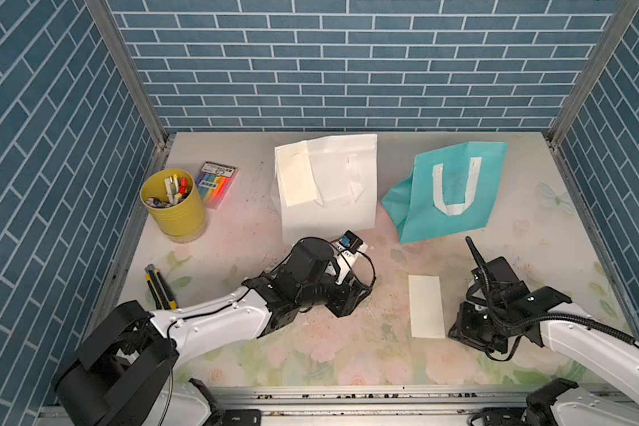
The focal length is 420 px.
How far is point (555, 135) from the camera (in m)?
1.251
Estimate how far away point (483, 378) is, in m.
0.817
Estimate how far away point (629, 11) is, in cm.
95.5
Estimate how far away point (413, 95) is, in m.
1.160
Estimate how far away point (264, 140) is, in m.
1.257
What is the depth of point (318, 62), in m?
1.070
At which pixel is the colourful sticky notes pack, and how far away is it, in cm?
(214, 181), 111.0 cm
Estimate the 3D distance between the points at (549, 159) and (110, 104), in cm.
118.4
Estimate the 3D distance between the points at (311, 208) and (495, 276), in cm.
41.3
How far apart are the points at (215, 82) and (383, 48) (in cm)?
46.0
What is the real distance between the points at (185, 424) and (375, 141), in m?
0.614
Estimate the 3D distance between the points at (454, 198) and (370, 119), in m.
0.399
